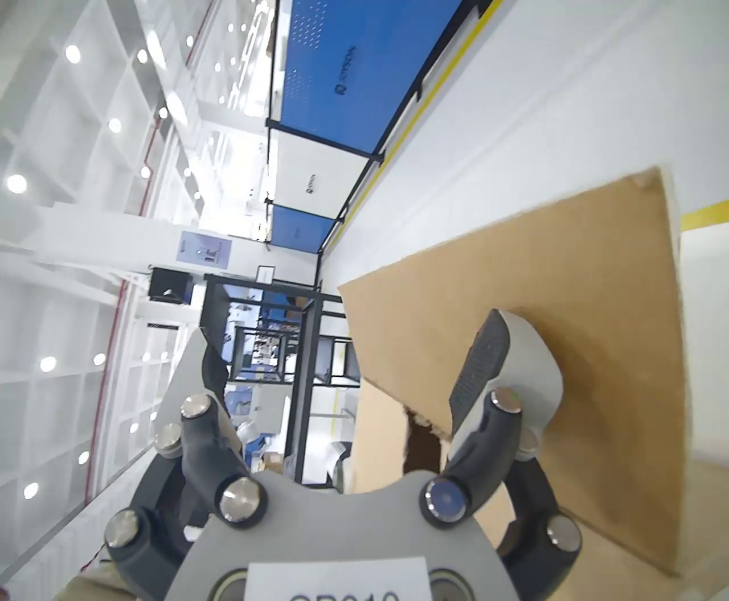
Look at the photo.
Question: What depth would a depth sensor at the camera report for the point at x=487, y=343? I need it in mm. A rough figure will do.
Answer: around 90 mm

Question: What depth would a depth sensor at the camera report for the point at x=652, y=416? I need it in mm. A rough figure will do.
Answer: around 79 mm

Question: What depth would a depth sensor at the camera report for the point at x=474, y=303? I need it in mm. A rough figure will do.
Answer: around 138 mm

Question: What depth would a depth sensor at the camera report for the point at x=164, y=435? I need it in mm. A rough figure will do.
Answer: around 76 mm

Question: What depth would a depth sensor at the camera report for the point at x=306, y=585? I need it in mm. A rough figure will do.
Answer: around 45 mm

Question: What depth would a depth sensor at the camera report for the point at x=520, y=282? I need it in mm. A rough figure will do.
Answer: around 113 mm

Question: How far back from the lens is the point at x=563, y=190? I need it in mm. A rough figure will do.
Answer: around 889 mm

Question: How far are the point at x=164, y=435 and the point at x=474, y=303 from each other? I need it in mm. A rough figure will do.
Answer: around 134 mm

